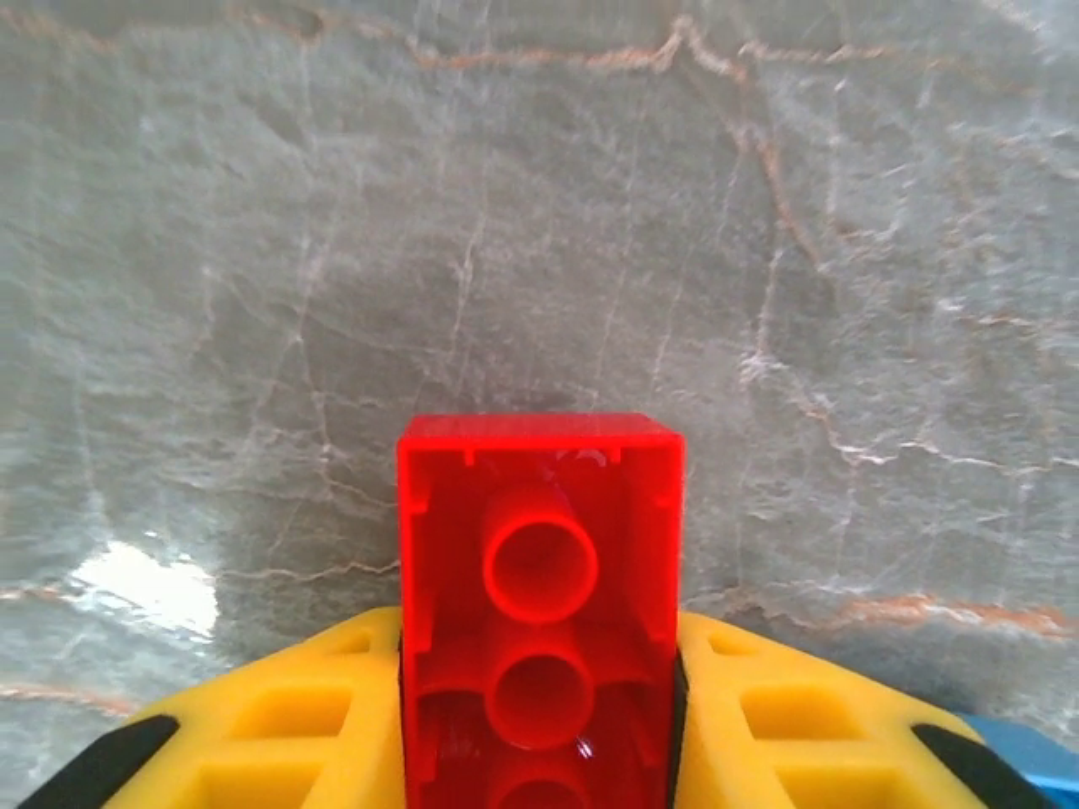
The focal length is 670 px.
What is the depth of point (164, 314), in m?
0.092
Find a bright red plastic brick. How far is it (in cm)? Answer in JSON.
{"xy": [579, 487], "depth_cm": 8.8}
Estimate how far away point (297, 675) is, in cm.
7.1
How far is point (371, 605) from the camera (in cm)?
10.2
